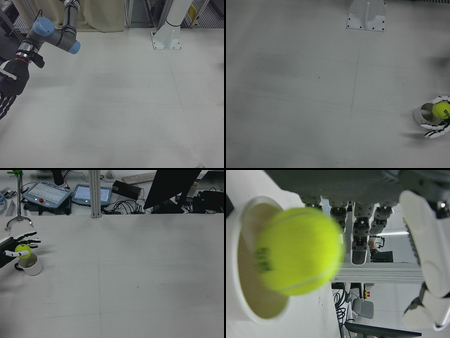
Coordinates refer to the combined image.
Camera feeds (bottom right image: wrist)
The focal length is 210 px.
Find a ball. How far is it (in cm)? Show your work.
Location: (298, 251)
Endpoints: (257, 261), (341, 240)
Span in pixels = √((341 − 257)² + (261 − 240)²) = 87 px
True span ≈ 5.9 cm
Depth = focal length × true span ÷ span in pixels = 210 × 5.9 ÷ 87 = 14.2 cm
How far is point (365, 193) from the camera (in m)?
0.10
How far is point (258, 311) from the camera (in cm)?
16.2
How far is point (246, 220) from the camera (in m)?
0.18
